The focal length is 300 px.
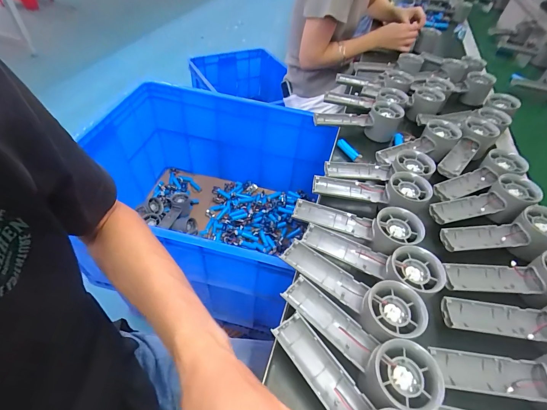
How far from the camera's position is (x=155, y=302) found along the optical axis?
0.281 meters

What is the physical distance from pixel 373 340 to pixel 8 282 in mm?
312

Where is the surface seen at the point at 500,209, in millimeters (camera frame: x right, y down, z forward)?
(324, 6, 425)

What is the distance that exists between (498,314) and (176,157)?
90.1 cm

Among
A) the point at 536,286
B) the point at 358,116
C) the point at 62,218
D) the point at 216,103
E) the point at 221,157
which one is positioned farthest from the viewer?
the point at 221,157

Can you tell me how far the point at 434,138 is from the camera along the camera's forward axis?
0.512 metres

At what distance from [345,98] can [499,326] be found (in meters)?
0.461

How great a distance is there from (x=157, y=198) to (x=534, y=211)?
86.5 centimetres

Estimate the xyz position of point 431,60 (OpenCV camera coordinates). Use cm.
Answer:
(39.6, -36.3, 75.0)

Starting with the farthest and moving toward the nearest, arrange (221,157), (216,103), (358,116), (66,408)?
1. (221,157)
2. (216,103)
3. (358,116)
4. (66,408)

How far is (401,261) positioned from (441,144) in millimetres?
276

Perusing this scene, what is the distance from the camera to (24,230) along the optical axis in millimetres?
238

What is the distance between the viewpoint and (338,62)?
2.661ft

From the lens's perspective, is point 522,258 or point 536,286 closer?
point 536,286

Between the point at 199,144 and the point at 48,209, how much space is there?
714 millimetres

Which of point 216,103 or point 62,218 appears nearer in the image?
point 62,218

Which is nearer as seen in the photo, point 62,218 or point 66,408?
point 62,218

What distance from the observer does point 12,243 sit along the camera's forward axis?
0.233 metres

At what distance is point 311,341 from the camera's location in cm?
29.5

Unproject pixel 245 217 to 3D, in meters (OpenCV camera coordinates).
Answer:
(-0.082, 0.038, 0.889)

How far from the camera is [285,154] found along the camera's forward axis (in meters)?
0.888

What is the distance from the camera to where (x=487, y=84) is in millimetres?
641

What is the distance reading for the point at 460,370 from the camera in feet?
0.958
